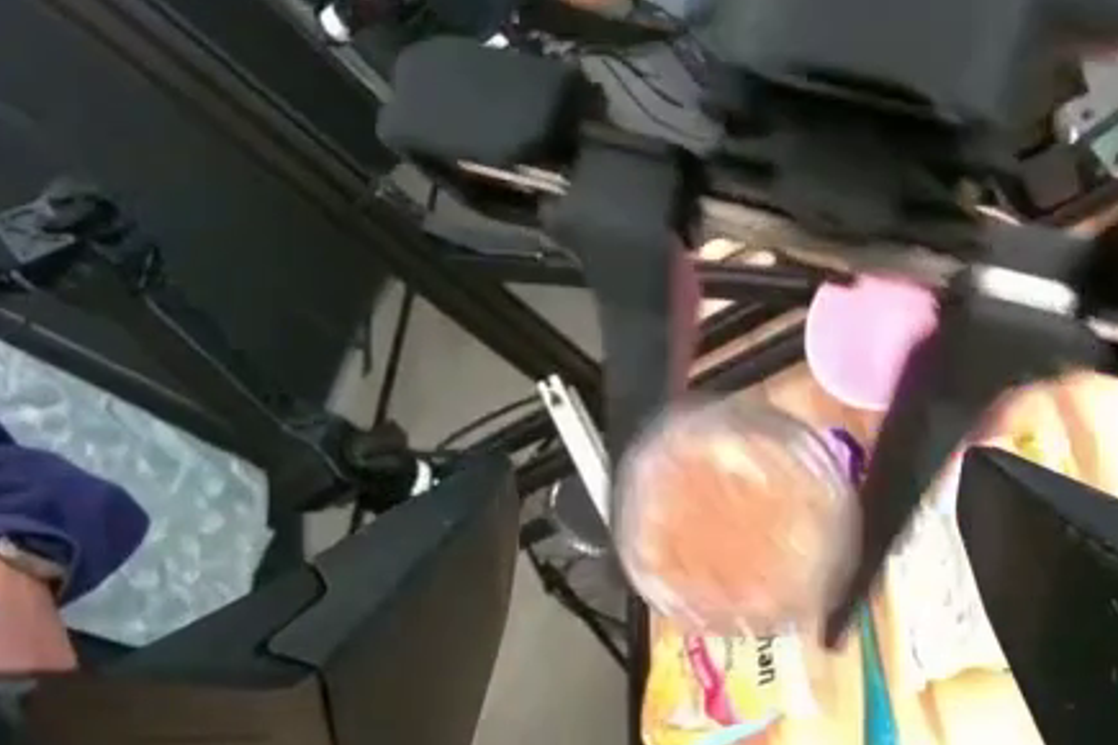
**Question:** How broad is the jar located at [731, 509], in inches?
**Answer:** 1.5

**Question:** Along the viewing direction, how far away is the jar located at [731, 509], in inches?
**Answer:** 5.1

